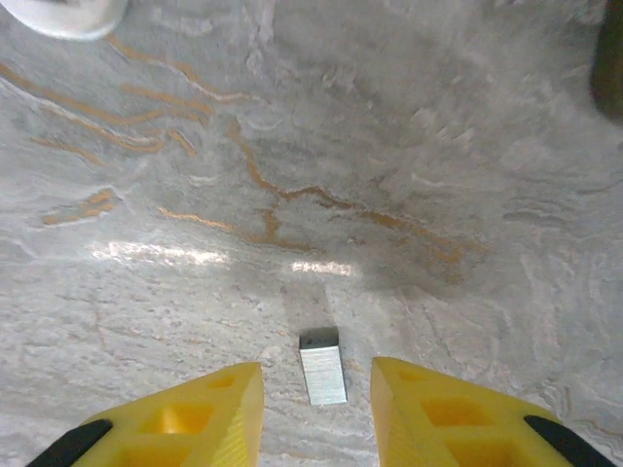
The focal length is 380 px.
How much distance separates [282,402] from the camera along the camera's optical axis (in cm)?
13.1

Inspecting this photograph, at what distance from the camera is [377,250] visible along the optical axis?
0.351 ft

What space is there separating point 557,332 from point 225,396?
10.2cm

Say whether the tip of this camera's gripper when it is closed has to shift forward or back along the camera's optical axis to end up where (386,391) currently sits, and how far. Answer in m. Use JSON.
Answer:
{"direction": "back", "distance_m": 0.017}

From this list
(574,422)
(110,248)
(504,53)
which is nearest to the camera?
(504,53)

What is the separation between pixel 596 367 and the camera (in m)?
0.122

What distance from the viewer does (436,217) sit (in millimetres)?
103

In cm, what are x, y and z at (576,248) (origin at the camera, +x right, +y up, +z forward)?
(7.4, -0.4, 10.5)

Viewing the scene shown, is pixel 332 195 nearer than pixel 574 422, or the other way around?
pixel 332 195

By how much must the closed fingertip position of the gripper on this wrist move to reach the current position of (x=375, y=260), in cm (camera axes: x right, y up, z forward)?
(1.7, 2.8, 1.5)

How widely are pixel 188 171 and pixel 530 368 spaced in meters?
0.122

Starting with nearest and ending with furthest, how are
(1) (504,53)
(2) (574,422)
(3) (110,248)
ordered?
(1) (504,53)
(3) (110,248)
(2) (574,422)

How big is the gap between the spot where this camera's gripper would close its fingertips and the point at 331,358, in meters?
0.027

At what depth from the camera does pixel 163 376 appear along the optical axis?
12.7 centimetres

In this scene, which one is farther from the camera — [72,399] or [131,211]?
[72,399]

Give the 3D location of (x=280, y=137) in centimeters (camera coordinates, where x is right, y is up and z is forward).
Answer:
(-0.8, 2.4, 9.5)

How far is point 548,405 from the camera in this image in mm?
128

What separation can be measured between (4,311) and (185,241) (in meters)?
0.066

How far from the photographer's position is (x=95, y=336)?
0.121 metres

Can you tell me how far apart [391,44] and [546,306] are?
0.088 m

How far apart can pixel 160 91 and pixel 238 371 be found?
6.8cm

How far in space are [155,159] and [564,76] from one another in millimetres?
101

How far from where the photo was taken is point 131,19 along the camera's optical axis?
3.36 inches

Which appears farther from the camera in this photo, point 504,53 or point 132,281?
point 132,281

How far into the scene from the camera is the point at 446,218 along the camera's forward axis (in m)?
0.103

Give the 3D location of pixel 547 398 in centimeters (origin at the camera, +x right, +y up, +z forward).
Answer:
(8.0, -5.6, 12.8)

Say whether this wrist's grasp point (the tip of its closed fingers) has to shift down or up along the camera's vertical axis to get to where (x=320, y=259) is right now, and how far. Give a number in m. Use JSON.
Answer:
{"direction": "up", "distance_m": 0.028}
